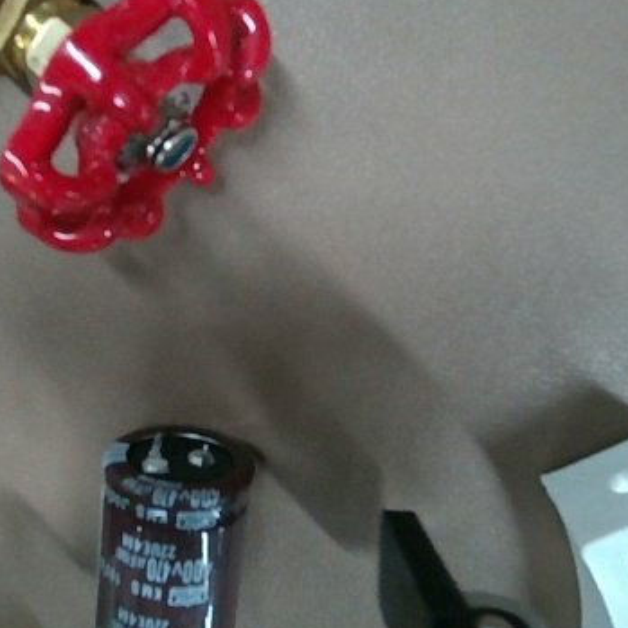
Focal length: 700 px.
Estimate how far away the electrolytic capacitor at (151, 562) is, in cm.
14.0
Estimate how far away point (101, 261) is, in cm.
14.7
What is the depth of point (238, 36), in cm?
10.8
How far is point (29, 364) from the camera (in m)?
0.154
